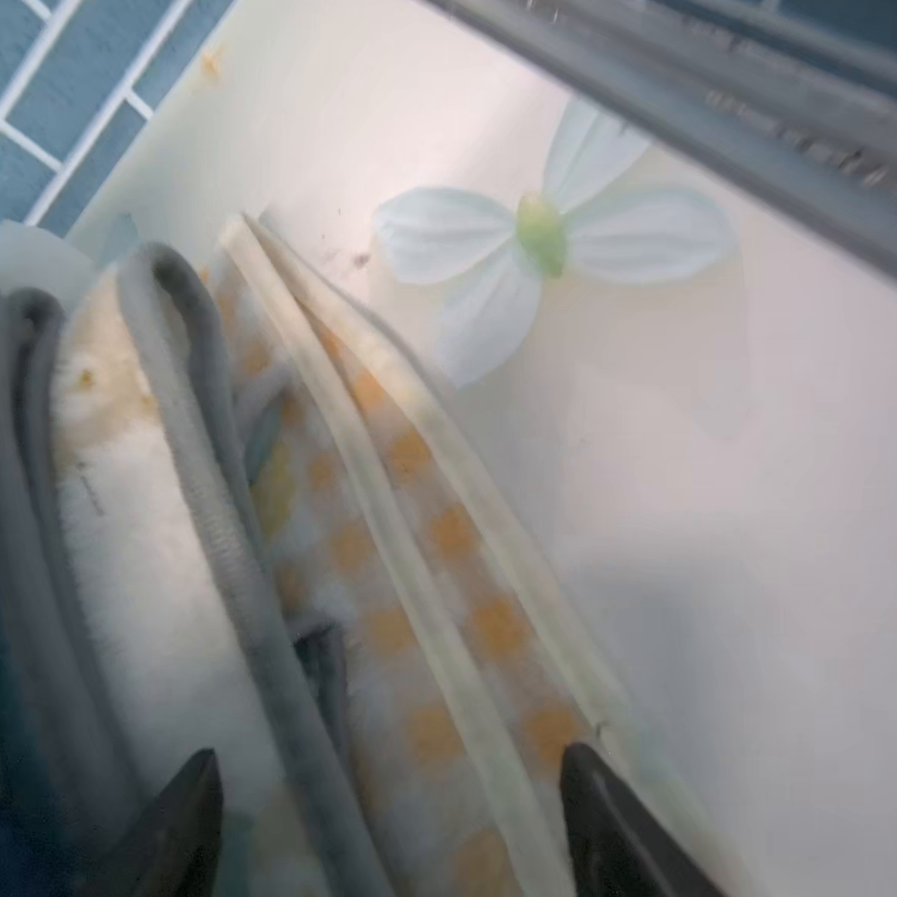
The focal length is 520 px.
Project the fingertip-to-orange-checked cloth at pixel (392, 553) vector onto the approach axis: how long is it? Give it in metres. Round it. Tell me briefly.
Still 0.07 m.

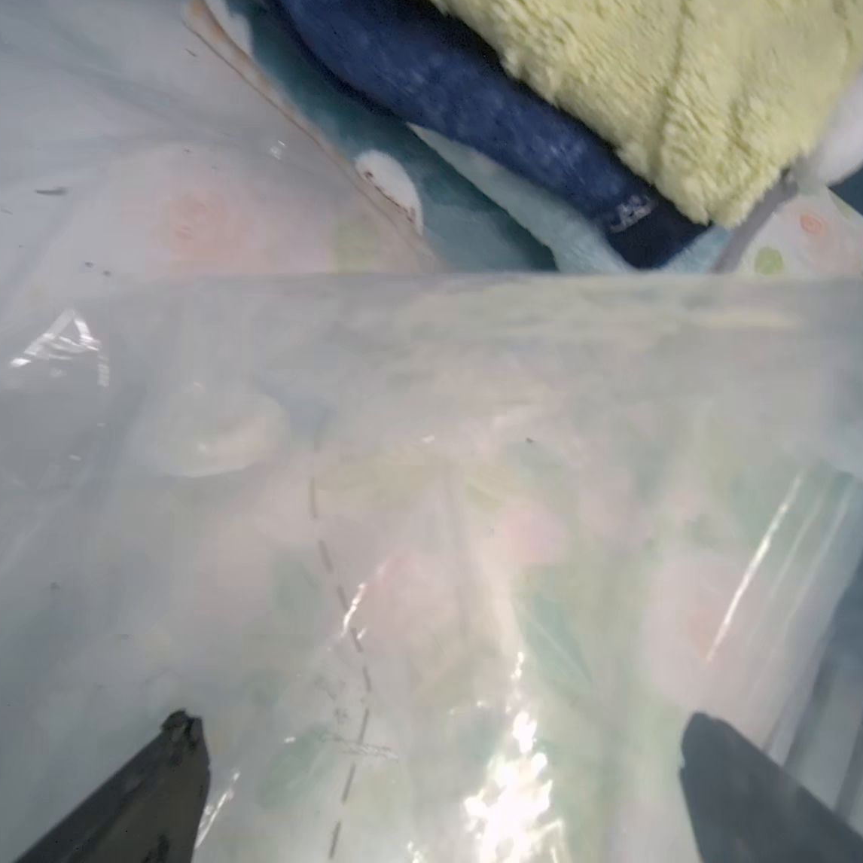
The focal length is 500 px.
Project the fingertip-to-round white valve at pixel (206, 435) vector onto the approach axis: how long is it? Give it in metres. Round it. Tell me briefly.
Still 0.15 m.

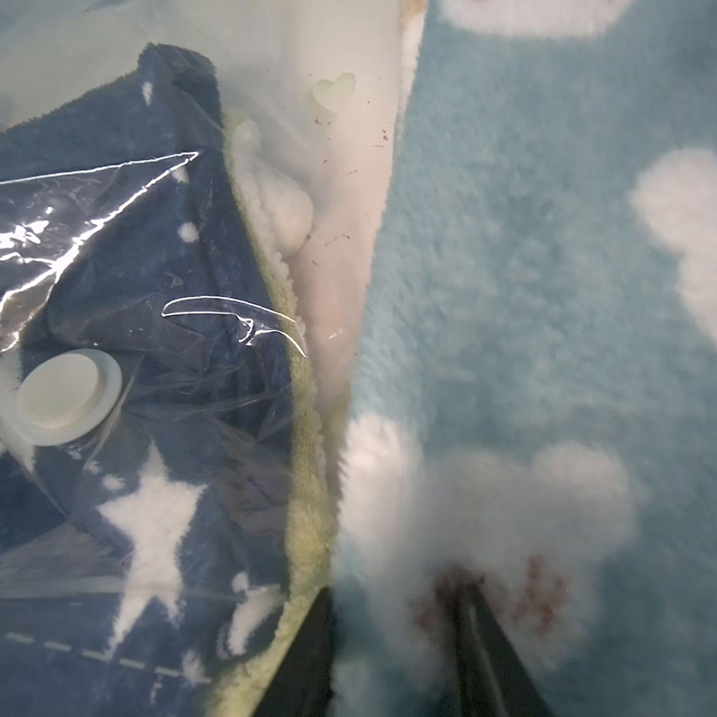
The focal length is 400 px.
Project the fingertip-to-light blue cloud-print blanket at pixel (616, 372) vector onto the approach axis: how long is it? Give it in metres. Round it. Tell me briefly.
Still 0.02 m.

